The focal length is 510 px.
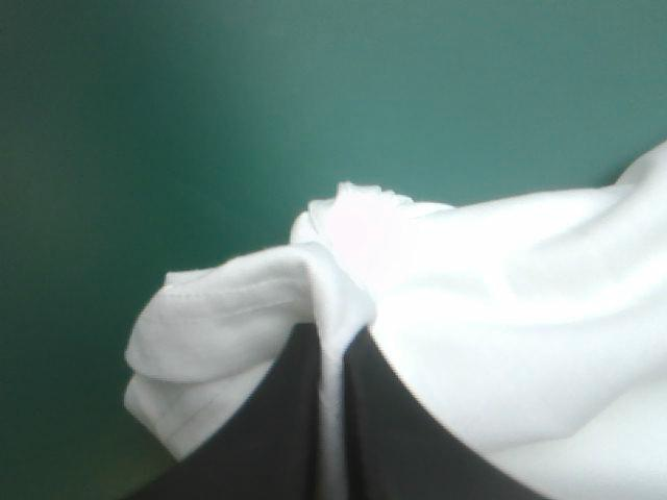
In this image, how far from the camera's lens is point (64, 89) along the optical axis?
0.738 ft

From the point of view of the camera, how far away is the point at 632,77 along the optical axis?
0.219 m

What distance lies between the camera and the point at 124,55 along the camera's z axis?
0.228 m

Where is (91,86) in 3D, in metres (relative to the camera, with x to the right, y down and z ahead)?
(-0.103, -0.060, 0.225)

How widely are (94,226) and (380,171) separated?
0.391 ft

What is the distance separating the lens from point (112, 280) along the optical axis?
0.676ft

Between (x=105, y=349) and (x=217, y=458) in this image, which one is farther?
(x=105, y=349)

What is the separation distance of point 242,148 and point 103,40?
0.266 ft

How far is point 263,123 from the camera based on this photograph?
0.219m

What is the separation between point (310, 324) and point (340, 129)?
0.397ft

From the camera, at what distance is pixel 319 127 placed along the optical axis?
0.218 meters

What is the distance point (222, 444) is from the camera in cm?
7.1

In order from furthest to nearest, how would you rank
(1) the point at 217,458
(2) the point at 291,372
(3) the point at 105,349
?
(3) the point at 105,349 > (2) the point at 291,372 > (1) the point at 217,458

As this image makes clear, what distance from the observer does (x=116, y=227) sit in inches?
8.30

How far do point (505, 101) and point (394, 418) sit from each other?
0.175 meters

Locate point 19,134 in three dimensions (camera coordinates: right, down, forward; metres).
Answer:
(-0.131, -0.038, 0.221)

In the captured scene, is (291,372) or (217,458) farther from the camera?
(291,372)

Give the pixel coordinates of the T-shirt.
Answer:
(521, 291)
